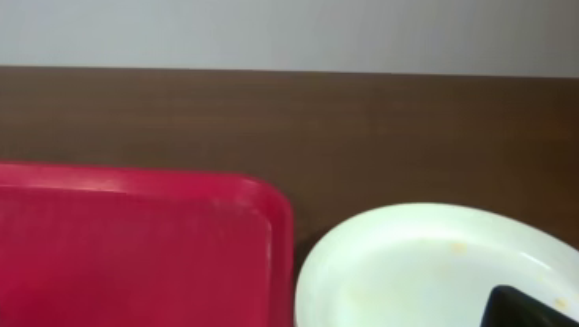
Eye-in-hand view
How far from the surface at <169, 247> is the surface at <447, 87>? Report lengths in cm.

40.2 centimeters.

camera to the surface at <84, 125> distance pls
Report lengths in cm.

49.2 centimeters.

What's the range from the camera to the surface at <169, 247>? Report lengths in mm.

356 millimeters.

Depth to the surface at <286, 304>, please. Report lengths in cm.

31.2 centimeters.

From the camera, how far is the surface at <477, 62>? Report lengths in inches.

25.4 inches.

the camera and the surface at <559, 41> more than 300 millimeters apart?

Yes.

